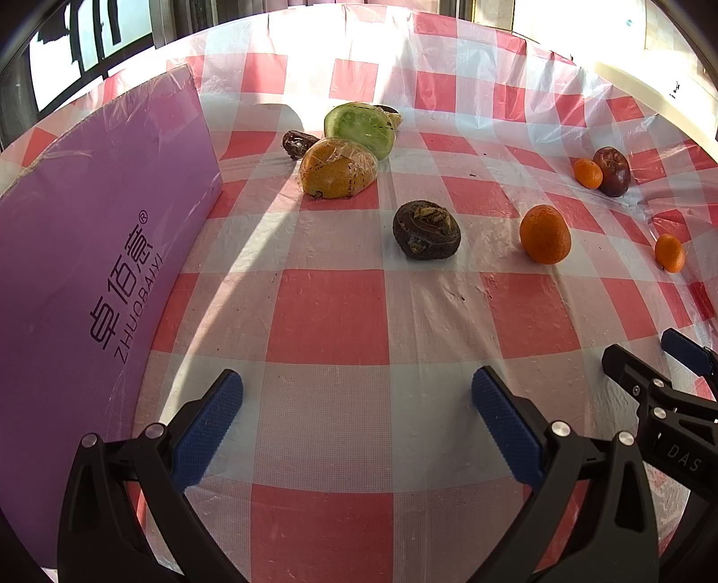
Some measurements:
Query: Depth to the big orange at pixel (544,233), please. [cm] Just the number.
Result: 13.7
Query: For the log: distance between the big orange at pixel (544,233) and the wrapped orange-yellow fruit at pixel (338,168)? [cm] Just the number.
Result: 14.3
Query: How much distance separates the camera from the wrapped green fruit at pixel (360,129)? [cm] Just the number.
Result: 19.5
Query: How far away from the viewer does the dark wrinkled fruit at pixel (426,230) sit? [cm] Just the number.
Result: 14.3
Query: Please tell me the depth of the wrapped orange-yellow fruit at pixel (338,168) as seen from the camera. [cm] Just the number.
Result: 17.9
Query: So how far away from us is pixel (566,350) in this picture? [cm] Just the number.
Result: 11.9
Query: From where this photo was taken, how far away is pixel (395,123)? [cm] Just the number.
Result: 22.7
